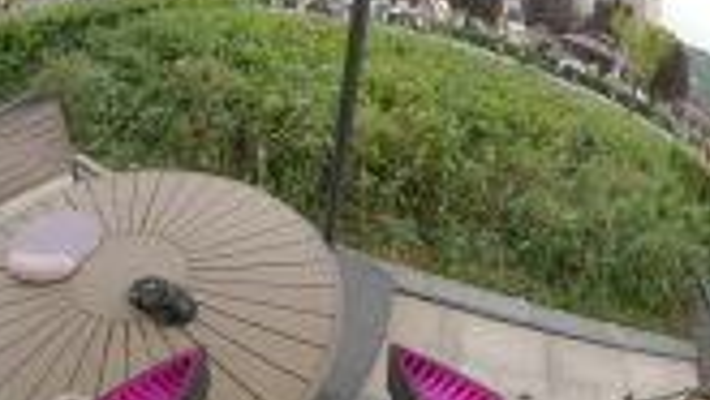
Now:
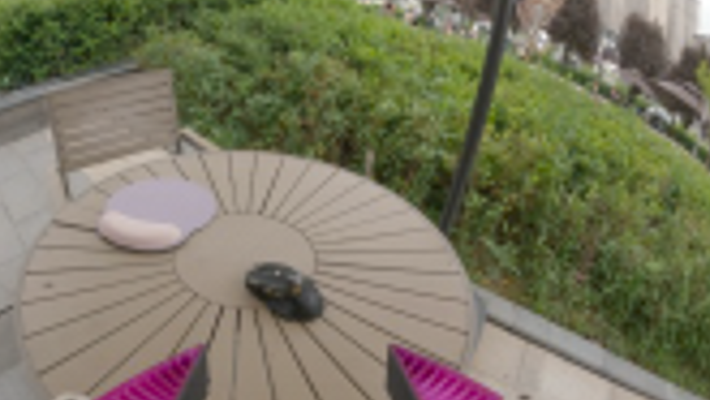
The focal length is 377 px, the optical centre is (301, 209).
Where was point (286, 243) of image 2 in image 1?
[162, 255]
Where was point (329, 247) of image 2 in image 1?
[200, 254]
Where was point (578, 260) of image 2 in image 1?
[487, 221]
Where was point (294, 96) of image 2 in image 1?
[183, 104]
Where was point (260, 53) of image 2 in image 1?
[149, 64]
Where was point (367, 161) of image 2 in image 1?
[259, 156]
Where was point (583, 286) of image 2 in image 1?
[495, 245]
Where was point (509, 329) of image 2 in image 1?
[423, 297]
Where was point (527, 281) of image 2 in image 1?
[435, 249]
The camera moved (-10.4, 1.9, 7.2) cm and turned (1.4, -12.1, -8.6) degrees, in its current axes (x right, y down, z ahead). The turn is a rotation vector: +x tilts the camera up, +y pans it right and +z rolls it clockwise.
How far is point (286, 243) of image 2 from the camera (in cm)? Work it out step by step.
Match in image 1: (162, 255)
Lens distortion: too large to triangulate
Estimated depth ≈ 68.6 cm
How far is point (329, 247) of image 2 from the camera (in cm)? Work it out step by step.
Match in image 1: (200, 254)
Lens distortion: small
Corrected for the turn = (200, 254) rotated by (-1.4, 12.1, 8.6) degrees = (275, 252)
Parallax in x = 275 - 329 = -54 px
Pixels from centre = 275 - 301 = -26 px
Depth = (focal length × move right - pixels from centre × move ahead) / parallax = (377 × (-10.4) - (-26) × 7.2) / (-54) = (-3920.8 - (-187.2)) / (-54) = -3733.6 / (-54) = 69.1 cm
